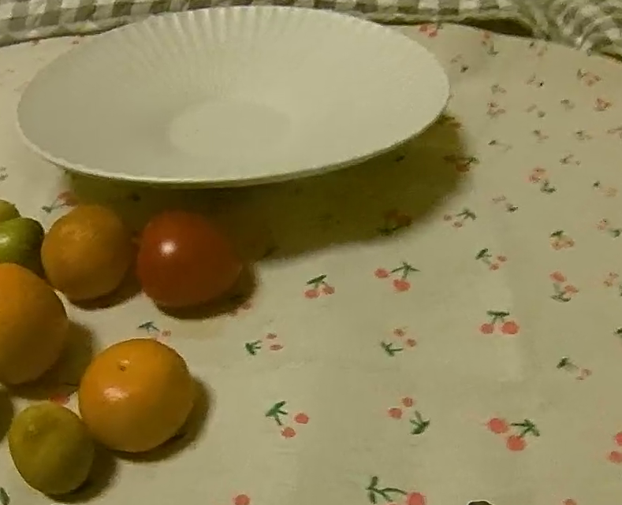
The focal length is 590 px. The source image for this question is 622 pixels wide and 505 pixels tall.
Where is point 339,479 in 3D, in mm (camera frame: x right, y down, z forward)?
(9, 65, 161)

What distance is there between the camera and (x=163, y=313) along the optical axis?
0.211 meters

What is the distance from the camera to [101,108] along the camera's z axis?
29.2 centimetres

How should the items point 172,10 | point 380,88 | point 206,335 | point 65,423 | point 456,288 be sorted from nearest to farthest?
point 65,423 < point 206,335 < point 456,288 < point 380,88 < point 172,10

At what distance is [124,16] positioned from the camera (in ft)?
1.358

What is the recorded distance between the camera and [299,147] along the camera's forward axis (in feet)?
0.933

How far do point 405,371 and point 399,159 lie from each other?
0.436ft

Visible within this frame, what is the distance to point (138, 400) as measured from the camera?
0.514 ft

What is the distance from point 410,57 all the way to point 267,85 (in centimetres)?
8.3

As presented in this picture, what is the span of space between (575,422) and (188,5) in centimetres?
38.3

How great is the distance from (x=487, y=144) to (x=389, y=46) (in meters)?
0.077

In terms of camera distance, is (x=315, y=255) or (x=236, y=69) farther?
(x=236, y=69)

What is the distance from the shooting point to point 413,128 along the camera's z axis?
0.783 feet

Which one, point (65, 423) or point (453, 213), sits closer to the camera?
point (65, 423)

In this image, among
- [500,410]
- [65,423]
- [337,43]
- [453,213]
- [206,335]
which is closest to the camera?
[65,423]

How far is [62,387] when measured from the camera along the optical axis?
0.603 ft

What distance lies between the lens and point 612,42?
40.0 centimetres

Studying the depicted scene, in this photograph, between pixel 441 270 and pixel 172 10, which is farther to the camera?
pixel 172 10

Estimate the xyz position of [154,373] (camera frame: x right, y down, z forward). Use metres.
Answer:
(-0.045, 0.034, 0.161)

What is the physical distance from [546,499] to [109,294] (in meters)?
0.172

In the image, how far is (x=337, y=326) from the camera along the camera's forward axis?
0.205 m

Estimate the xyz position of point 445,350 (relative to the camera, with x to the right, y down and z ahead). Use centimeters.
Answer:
(4.7, 3.3, 19.9)

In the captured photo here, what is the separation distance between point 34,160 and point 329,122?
0.155m
